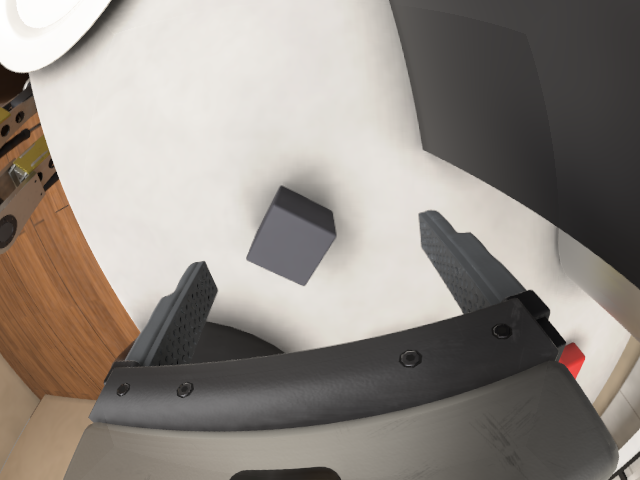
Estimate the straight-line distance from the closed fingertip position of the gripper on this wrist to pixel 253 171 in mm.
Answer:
120

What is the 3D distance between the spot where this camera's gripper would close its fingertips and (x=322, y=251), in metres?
0.065

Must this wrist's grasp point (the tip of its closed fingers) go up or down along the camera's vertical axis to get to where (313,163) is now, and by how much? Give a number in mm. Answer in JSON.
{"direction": "up", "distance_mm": 69}

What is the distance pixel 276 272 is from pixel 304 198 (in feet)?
0.212

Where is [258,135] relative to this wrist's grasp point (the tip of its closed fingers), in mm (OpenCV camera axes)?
(-45, -90, 76)

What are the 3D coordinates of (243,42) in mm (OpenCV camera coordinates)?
(-59, -152, 195)

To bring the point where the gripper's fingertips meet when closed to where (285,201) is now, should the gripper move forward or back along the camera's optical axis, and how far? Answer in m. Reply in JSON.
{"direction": "forward", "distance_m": 0.064}

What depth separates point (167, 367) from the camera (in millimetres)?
67

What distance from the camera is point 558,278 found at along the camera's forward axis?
11.77 inches

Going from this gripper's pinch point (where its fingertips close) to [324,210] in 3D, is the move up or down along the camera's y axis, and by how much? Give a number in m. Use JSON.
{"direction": "up", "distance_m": 0.031}

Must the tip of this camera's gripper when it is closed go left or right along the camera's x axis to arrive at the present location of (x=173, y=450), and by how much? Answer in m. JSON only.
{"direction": "left", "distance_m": 0.024}

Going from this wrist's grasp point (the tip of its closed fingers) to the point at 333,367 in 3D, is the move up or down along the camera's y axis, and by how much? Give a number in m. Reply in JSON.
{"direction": "down", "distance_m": 0.019}

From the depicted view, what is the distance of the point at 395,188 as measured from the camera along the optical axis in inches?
9.83

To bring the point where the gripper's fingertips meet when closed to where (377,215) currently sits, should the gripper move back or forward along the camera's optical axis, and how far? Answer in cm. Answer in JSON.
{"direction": "forward", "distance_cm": 10.8}

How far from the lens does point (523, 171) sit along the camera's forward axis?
0.104 m

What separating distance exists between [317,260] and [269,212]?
0.049 m

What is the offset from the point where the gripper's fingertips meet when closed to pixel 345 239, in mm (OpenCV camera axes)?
(27, -8, 117)

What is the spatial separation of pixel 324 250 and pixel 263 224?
0.154 ft

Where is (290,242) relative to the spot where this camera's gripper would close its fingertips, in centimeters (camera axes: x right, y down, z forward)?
(-1.7, -0.5, 6.1)

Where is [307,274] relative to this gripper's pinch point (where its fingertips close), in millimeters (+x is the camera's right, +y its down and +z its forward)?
(-5, 19, 73)
